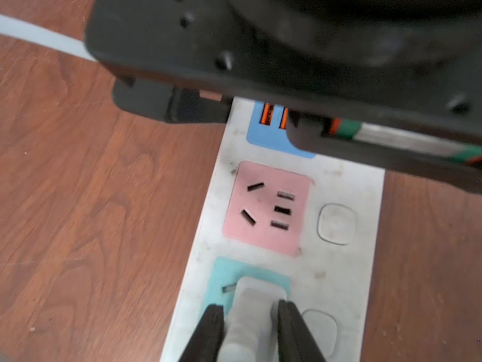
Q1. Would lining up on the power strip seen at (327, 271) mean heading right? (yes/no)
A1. yes

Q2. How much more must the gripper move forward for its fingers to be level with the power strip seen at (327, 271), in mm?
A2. The power strip seen at (327, 271): 19 millimeters.

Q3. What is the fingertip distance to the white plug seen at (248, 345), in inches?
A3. About 0.9 inches.

